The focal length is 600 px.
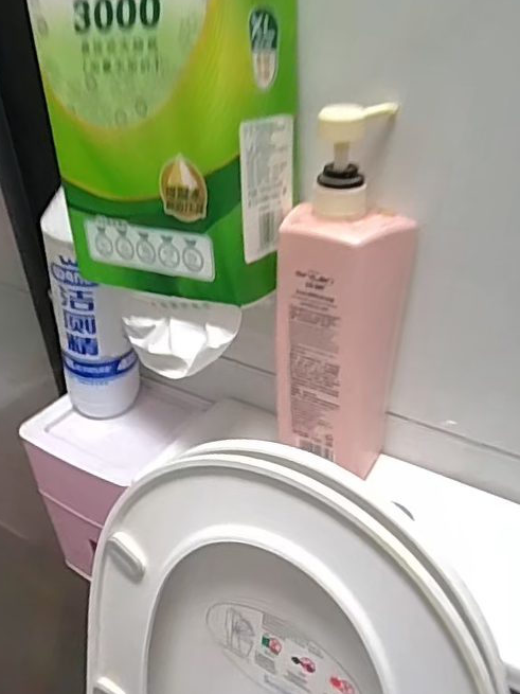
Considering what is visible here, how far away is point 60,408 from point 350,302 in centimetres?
38.0

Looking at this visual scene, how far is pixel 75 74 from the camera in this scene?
0.406m

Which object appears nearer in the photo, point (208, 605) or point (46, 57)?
point (46, 57)

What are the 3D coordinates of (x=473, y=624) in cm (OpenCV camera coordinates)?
(12.7, 16.4, 34.9)

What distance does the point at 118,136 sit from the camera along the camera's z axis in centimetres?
40.7

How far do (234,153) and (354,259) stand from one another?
3.97 inches

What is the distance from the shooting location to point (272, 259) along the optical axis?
42.9cm

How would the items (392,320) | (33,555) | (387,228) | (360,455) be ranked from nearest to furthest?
(387,228) → (392,320) → (360,455) → (33,555)

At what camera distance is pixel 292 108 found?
0.412 m

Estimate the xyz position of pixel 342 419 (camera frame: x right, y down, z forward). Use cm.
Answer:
(6.3, 5.5, 45.4)

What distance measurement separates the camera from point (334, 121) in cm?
37.4

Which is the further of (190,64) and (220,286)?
(220,286)

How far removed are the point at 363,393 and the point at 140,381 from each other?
303 mm

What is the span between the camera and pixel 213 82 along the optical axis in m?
0.353

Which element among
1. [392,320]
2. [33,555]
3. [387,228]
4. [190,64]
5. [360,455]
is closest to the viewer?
[190,64]

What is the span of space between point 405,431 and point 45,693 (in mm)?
866

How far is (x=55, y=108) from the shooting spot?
43.1 centimetres

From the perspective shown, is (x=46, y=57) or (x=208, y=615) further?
(x=208, y=615)

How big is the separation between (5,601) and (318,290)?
3.163 ft

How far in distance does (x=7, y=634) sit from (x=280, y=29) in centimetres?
107.7

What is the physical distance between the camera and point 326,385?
447mm

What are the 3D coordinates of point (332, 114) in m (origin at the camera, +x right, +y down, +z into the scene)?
(0.045, -0.145, 0.373)

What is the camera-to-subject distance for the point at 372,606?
0.368m
